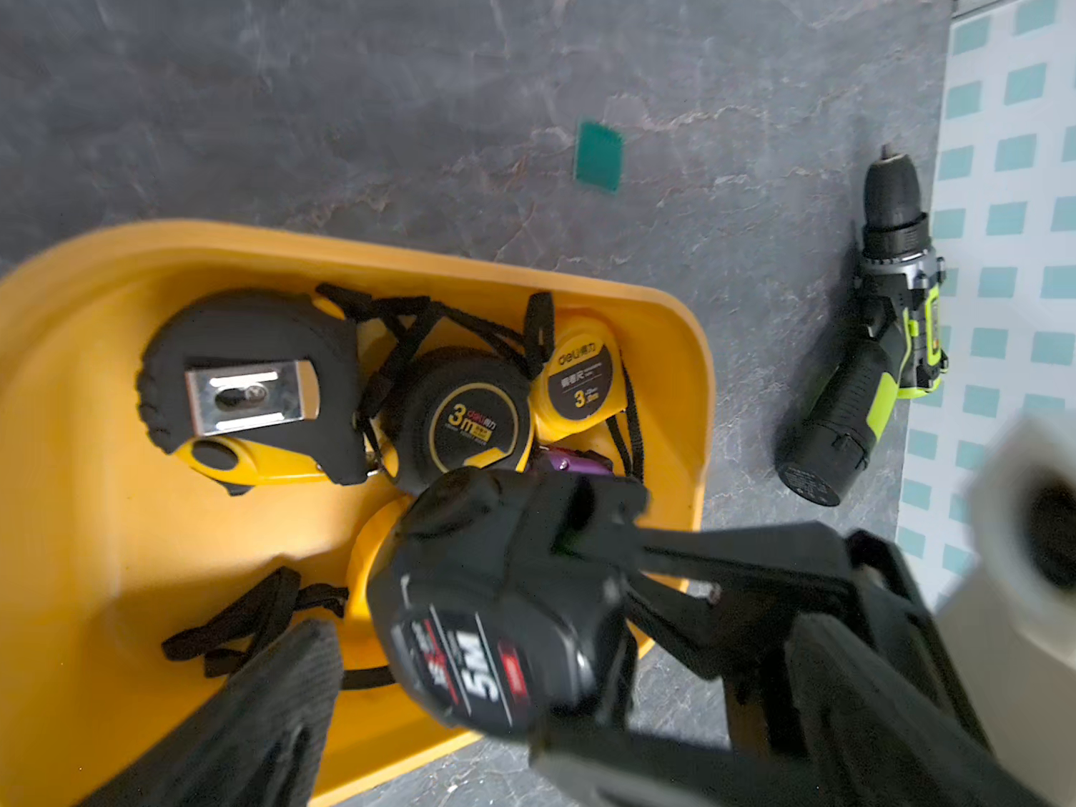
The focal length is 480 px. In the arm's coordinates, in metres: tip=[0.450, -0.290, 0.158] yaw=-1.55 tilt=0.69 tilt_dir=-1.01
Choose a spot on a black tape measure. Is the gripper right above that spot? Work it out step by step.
Black tape measure: at (480, 616)
Going straight down, the gripper lands at: (511, 608)
Gap right in the image ~ -0.004 m
Gap up in the image ~ -0.003 m
Image right, in the arm's axes = (cos(yaw), sin(yaw)) = (cos(-1.55), sin(-1.55)) = (0.021, -1.000)
Image up, in the arm's axes = (-sin(yaw), cos(yaw)) = (1.000, 0.021)
Move = gap right * image right + gap up * image up = -0.004 * (0.021, -1.000) + (-0.003) * (1.000, 0.021) = (-0.003, 0.004) m
Target = tip + move = (0.450, -0.290) + (-0.003, 0.004) = (0.447, -0.286) m
Distance to move = sqrt((-0.003)**2 + 0.004**2) = 0.005 m
Lined up (within 0.02 m)? 0.005 < 0.02, so yes
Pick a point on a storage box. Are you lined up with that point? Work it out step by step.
Storage box: at (11, 526)
Going straight down, the gripper lands at: (511, 608)
Gap right in the image ~ -0.096 m
Gap up in the image ~ 0.015 m
Image right, in the arm's axes = (cos(yaw), sin(yaw)) = (cos(-1.55), sin(-1.55)) = (0.021, -1.000)
Image up, in the arm's axes = (-sin(yaw), cos(yaw)) = (1.000, 0.021)
Move = gap right * image right + gap up * image up = -0.096 * (0.021, -1.000) + 0.015 * (1.000, 0.021) = (0.013, 0.096) m
Target = tip + move = (0.450, -0.290) + (0.013, 0.096) = (0.463, -0.194) m
Distance to move = sqrt(0.013**2 + 0.096**2) = 0.097 m
Lined up (within 0.02 m)? 0.097 >= 0.02, so no
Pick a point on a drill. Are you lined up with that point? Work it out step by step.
Drill: at (881, 348)
Going straight down, the gripper lands at: (511, 608)
Gap right in the image ~ 0.375 m
Gap up in the image ~ 0.034 m
Image right, in the arm's axes = (cos(yaw), sin(yaw)) = (cos(-1.55), sin(-1.55)) = (0.021, -1.000)
Image up, in the arm's axes = (-sin(yaw), cos(yaw)) = (1.000, 0.021)
Move = gap right * image right + gap up * image up = 0.375 * (0.021, -1.000) + 0.034 * (1.000, 0.021) = (0.042, -0.374) m
Target = tip + move = (0.450, -0.290) + (0.042, -0.374) = (0.492, -0.664) m
Distance to move = sqrt(0.042**2 + (-0.374)**2) = 0.376 m
Lined up (within 0.02 m)? 0.376 >= 0.02, so no
